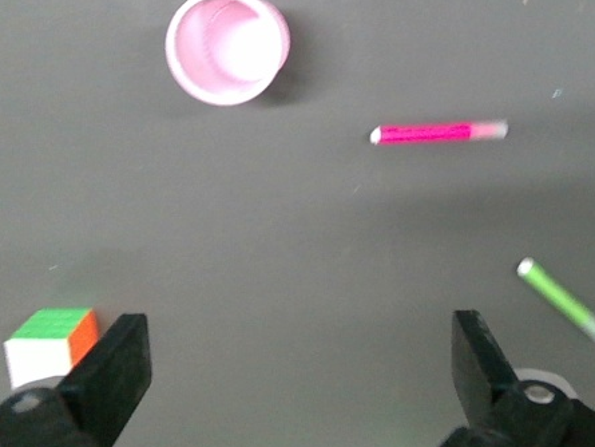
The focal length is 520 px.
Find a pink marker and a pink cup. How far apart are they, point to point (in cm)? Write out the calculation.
Pink marker: pixel (389, 134), depth ~ 51.7 cm
Pink cup: pixel (229, 36), depth ~ 50.0 cm
Offset across the image ~ 18.2 cm
Depth offset = 51.7 - 50.0 = 1.7 cm
Total distance = sqrt(offset across the image**2 + depth offset**2) = sqrt(18.2**2 + 1.7**2) = 18.3 cm
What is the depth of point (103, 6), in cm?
49.7
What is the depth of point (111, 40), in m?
0.505
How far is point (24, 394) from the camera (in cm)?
10.8
